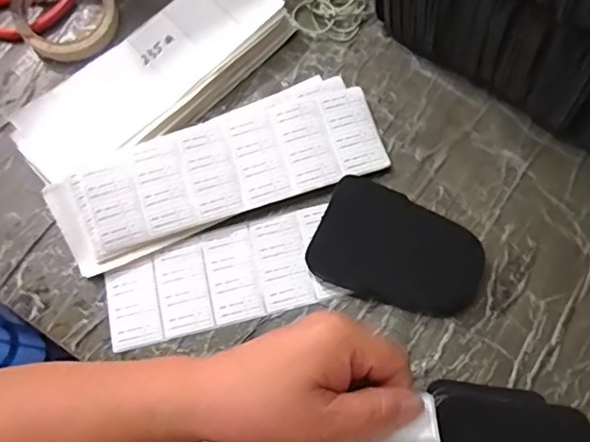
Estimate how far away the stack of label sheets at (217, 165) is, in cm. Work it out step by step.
Opposite edges: (60, 229), (372, 114)
Actual span ≈ 29.1 cm
Span in the image = √((372 − 60)² + (229 − 114)²) = 333 px
Focal length ≈ 540 px
Distance from the camera = focal length × actual span ÷ span in the image = 540 × 29.1 ÷ 333 = 47.2 cm
